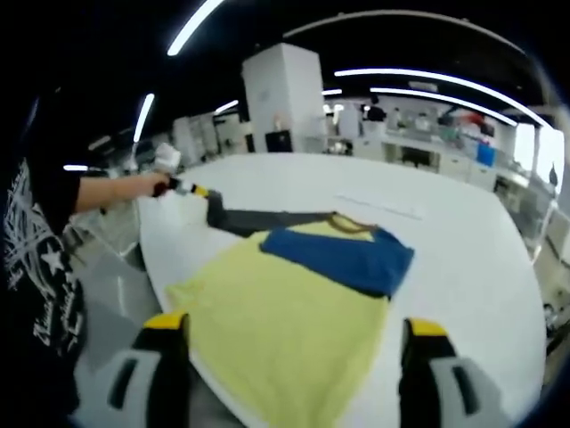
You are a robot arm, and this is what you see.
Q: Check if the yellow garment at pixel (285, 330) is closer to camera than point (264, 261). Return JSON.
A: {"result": true}
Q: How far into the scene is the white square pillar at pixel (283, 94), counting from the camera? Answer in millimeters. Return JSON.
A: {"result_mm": 2316}
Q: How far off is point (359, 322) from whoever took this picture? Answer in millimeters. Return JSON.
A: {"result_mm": 234}
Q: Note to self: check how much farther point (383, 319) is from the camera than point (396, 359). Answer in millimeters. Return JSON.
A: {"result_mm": 52}
